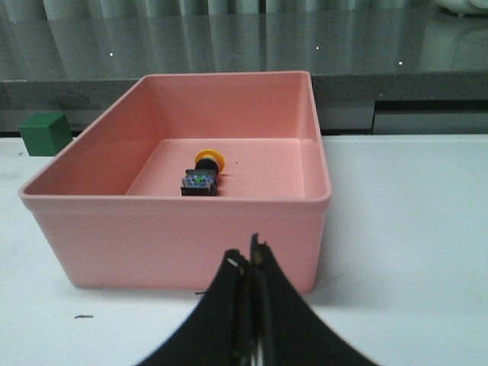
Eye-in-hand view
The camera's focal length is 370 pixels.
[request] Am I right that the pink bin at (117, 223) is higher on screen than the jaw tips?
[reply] yes
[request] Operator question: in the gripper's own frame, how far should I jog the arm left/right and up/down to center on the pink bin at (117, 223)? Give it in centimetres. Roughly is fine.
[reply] left: 10; down: 7
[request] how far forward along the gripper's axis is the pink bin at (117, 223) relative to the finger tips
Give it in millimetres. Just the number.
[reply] 160
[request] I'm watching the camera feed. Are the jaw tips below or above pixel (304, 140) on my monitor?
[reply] below
